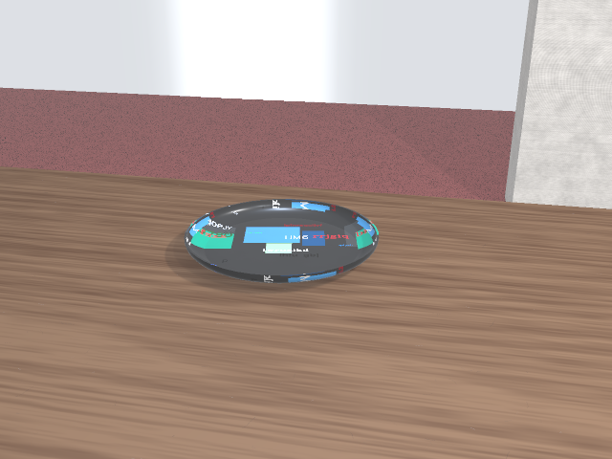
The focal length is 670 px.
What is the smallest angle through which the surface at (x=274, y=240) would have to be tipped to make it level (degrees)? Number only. 0
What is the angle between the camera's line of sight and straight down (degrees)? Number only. 67
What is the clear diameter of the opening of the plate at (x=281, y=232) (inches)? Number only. 7
